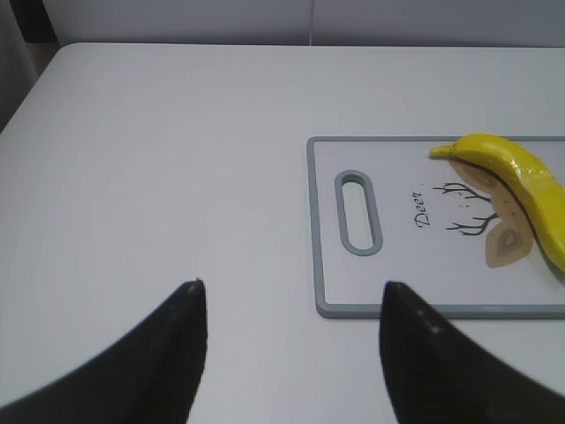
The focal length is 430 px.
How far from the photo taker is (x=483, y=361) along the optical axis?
79 millimetres

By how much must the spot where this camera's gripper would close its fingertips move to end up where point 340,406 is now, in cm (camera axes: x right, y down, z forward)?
(4.0, 12.3, 20.7)

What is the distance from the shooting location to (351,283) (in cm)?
39.2

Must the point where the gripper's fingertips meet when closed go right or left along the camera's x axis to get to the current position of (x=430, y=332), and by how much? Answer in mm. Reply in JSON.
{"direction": "right", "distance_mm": 30}

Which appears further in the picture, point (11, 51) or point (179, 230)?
point (11, 51)

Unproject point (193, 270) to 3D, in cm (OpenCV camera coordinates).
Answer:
(-8.5, 6.7, 40.8)

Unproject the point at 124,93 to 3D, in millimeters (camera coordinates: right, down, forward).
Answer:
(-220, -146, 601)

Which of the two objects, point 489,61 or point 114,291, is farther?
point 489,61

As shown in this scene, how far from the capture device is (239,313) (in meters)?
0.379

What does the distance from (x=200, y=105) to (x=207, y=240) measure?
8.88 inches

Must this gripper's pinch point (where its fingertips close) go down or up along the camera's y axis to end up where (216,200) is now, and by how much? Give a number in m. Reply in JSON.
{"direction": "up", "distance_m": 0.031}

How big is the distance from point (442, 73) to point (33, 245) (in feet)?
1.807

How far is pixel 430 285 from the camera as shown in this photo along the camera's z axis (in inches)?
15.34

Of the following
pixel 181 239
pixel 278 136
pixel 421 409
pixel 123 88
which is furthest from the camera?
pixel 123 88

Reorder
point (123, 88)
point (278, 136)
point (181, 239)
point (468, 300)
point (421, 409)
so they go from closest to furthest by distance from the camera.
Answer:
1. point (421, 409)
2. point (468, 300)
3. point (181, 239)
4. point (278, 136)
5. point (123, 88)

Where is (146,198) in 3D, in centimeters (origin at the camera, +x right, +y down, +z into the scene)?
(-15.0, -0.1, 47.1)

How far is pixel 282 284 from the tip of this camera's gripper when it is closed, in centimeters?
28.0

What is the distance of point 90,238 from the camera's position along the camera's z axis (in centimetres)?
43.6

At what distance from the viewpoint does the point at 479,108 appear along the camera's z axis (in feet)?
1.837

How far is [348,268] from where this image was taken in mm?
402

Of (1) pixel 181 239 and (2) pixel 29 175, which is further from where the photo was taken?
(2) pixel 29 175

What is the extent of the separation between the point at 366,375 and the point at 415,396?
0.832ft

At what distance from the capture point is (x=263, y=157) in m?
0.509

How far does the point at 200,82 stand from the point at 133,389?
0.578m

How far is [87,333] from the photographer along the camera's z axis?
0.369 m

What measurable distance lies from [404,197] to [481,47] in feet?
1.199

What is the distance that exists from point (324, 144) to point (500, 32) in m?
0.366
